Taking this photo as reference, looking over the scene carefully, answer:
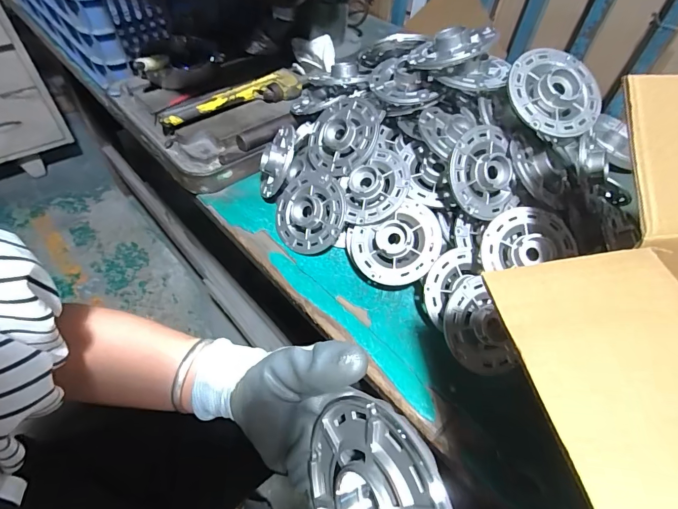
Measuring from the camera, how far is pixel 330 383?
0.711 feet

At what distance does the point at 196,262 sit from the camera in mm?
1121

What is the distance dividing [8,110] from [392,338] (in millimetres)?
1596

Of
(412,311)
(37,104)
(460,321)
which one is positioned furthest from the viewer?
(37,104)

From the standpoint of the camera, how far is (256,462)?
43.7 cm

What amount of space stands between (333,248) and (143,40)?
57.7 centimetres

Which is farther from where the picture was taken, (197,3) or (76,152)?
(76,152)

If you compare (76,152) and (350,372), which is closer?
(350,372)

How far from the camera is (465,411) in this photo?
418 mm

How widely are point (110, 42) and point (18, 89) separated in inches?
36.30

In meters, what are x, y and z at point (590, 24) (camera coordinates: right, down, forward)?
(0.459, -0.419, 0.707)

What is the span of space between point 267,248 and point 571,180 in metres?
0.41

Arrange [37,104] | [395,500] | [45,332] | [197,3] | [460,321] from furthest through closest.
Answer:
1. [37,104]
2. [197,3]
3. [460,321]
4. [45,332]
5. [395,500]

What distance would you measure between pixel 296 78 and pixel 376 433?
0.61 m

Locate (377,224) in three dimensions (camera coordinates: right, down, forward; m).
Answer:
(0.049, -0.039, 0.494)

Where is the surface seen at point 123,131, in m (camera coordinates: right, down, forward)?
(-0.762, -0.435, 1.374)

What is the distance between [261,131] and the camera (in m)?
0.61

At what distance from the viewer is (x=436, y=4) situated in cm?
91.1

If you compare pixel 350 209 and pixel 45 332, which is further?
pixel 350 209

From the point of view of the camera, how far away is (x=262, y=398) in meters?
0.25

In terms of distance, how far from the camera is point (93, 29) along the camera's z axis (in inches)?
26.65

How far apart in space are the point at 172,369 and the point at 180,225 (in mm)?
975

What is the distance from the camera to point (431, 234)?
477 millimetres
